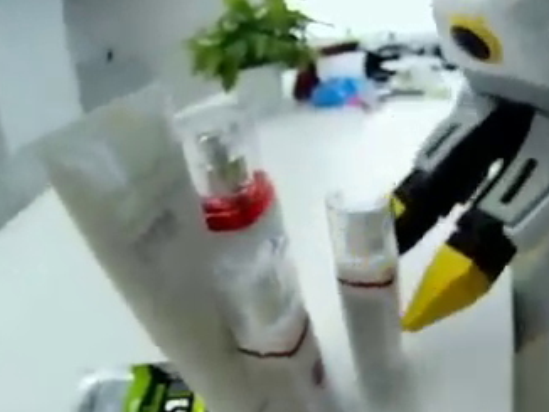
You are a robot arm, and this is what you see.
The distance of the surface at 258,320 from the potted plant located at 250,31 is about 89.2 centimeters.
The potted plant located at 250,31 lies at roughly 86.4 centimeters from the camera.
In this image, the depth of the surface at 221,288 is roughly 13.3 centimeters.
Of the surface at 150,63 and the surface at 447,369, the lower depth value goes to the surface at 447,369.
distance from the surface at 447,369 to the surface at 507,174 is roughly 12.9 centimeters
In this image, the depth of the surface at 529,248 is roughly 12.5 centimeters.
